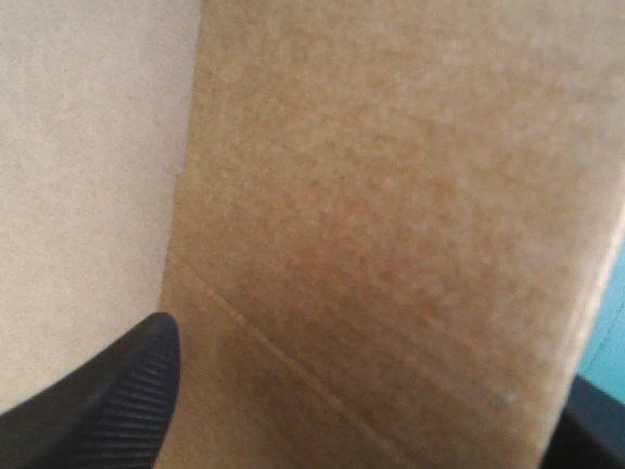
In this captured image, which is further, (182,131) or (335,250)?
(182,131)

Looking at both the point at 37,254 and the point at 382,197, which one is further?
the point at 37,254

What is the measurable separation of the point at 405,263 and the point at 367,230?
0.39 inches

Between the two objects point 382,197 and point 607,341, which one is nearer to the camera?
point 382,197

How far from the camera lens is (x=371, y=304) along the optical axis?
0.315 feet

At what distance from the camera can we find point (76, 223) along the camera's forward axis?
0.187 m

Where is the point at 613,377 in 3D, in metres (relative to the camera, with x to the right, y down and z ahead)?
(0.104, 0.049, 0.187)

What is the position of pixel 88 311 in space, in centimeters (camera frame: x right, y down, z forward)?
(-8.0, 2.7, 19.5)

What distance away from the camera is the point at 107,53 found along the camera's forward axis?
6.72 inches

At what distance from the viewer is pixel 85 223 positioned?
0.612ft

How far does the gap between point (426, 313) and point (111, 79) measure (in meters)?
0.135

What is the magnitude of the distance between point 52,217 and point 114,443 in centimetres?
11.9

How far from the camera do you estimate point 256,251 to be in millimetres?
123

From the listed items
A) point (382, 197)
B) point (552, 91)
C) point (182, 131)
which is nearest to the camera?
point (552, 91)

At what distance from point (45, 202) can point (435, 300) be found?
15.0 cm

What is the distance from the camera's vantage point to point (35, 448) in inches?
2.76

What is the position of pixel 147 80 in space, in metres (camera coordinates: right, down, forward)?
(-0.053, -0.049, 0.172)

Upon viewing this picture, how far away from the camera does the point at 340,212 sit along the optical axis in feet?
0.332

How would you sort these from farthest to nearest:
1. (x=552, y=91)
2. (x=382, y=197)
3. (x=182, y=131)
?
1. (x=182, y=131)
2. (x=382, y=197)
3. (x=552, y=91)

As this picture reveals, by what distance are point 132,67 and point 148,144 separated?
25 millimetres

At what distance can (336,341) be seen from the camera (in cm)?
10.3

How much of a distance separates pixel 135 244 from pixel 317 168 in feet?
0.340

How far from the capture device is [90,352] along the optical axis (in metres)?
0.199
